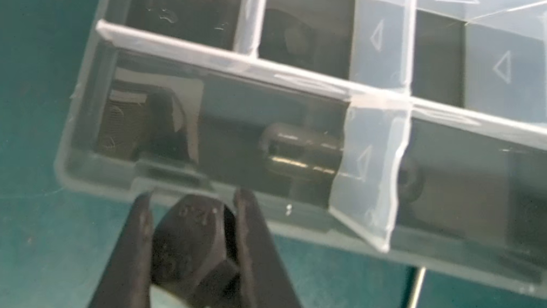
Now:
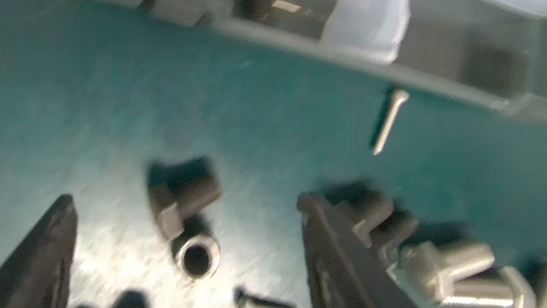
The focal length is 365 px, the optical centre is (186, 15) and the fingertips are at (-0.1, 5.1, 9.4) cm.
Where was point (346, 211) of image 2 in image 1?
out of view
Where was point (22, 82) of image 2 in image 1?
[42, 256]
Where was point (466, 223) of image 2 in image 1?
out of view
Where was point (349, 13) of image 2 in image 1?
[352, 177]
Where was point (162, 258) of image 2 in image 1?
out of view
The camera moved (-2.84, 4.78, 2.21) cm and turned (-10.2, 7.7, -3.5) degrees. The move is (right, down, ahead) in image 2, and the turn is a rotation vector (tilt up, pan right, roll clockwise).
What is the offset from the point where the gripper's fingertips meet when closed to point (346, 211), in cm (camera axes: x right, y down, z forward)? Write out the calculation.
In image 1: out of view, so can't triangulate
Depth by eye ≈ 19.3 cm
Right of the camera ≈ 8.5 cm
Down from the camera ≈ 9.7 cm
From the fingertips = (right, down, depth) − fingertips = (8.5, 9.7, 19.3) − (-0.1, 5.1, 9.4) = (8.6, 4.6, 9.9) cm
If I closed now, would that point be between the fingertips? no
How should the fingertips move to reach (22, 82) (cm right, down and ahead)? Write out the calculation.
In image 1: (42, 256)
Lens distortion: small, but non-square pixels can throw off triangulation
Depth by eye ≈ 17.4 cm
Right of the camera ≈ -7.8 cm
Down from the camera ≈ 3.0 cm
From the fingertips = (right, down, depth) − fingertips = (-7.8, 3.0, 17.4) − (-0.1, 5.1, 9.4) = (-7.7, -2.1, 8.0) cm
If I closed now, would that point be between the fingertips? no
